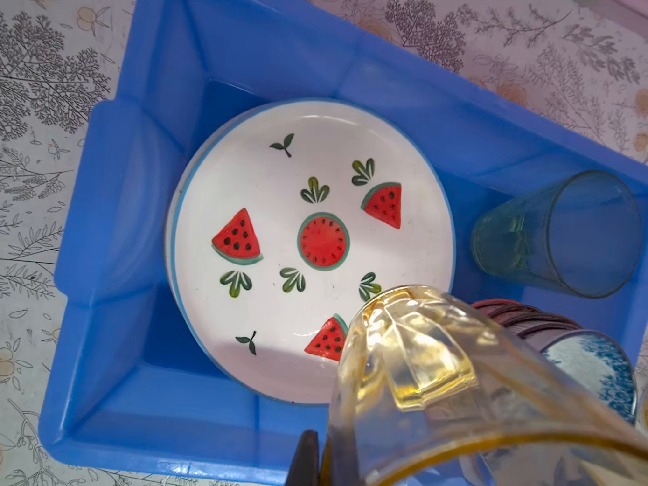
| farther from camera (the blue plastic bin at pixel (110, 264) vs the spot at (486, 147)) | spot at (486, 147) |
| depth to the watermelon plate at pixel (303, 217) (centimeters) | 23.7 |
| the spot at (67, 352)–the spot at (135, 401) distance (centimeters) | 6.3 |
